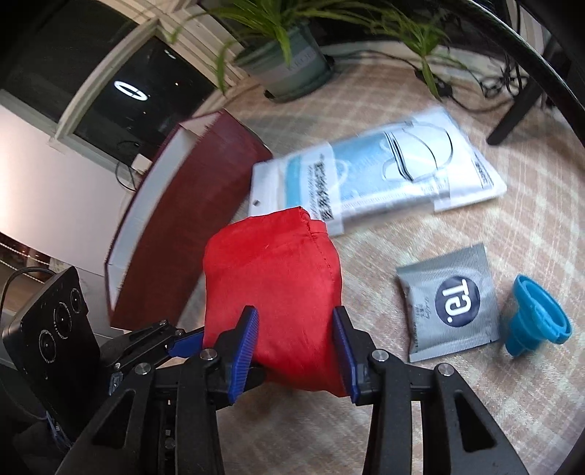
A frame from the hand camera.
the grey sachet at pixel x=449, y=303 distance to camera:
0.130 m.
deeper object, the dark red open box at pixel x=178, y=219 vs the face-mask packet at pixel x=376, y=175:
The dark red open box.
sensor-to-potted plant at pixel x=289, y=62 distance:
0.210 m.
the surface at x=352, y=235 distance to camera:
0.195 m.
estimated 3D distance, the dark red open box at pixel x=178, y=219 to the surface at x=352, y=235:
0.191 m.
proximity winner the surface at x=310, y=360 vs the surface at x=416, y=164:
The surface at x=310, y=360.
